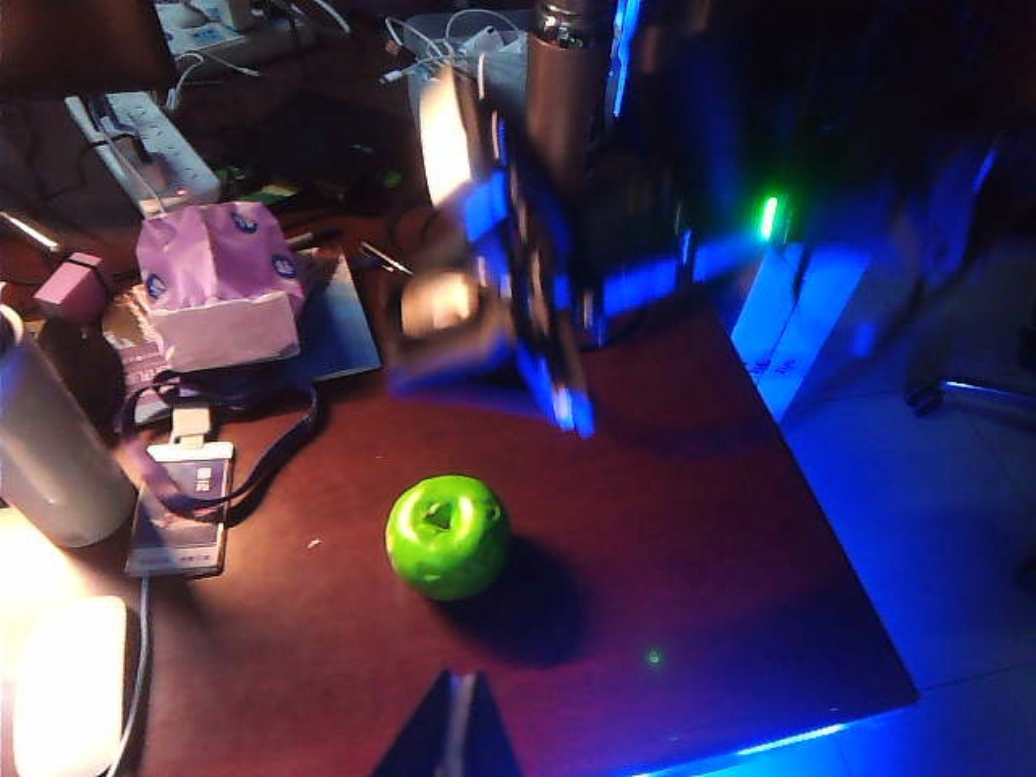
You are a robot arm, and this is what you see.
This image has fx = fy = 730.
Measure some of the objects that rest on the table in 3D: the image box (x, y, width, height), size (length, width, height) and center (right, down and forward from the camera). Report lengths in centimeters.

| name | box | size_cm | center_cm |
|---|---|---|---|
| green apple | [385, 474, 125, 127] | [7.3, 7.3, 7.3] | [-4.7, 10.8, 49.1] |

